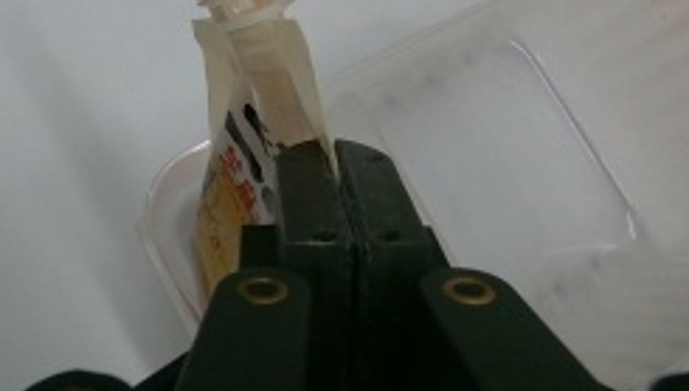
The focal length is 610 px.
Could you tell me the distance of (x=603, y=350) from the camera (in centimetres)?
28.8

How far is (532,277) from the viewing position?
1.002ft

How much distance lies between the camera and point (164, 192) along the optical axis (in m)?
0.257

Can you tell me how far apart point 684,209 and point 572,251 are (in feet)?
0.173

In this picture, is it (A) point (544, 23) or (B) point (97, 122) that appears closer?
(B) point (97, 122)

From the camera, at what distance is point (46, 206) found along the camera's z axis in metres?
0.248

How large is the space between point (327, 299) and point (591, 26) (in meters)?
0.257

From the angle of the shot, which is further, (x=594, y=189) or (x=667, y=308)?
(x=594, y=189)

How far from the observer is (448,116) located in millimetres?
309

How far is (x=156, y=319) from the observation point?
25.3cm

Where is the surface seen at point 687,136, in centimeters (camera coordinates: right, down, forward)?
(15.0, -2.7, 28.6)

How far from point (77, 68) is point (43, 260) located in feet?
0.282

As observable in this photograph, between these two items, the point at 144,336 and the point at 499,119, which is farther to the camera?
the point at 499,119

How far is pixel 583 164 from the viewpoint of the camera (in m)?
0.324

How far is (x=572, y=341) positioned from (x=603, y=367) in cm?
1.8

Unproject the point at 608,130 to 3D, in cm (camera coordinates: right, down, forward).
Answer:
(12.9, -3.3, 31.7)

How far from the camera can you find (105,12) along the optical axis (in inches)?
10.59

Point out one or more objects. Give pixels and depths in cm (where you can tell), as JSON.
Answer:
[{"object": "pouch", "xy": [248, 116]}, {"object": "container", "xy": [665, 164], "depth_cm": 30.3}]
